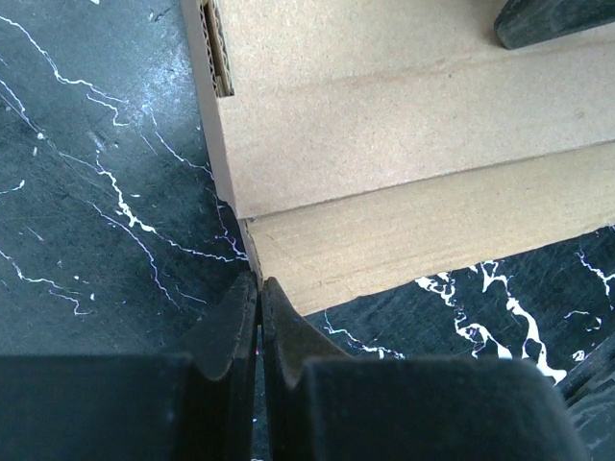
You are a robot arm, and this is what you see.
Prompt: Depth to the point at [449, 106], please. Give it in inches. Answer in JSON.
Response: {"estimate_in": 4.6}

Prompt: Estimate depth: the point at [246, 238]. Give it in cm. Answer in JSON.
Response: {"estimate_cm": 15.5}

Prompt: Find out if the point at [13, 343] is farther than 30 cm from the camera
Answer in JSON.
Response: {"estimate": false}

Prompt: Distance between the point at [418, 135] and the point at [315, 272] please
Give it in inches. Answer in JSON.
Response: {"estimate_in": 2.9}

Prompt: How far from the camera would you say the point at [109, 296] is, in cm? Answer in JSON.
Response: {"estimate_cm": 14.8}

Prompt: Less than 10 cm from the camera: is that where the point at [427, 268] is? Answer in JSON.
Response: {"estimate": false}

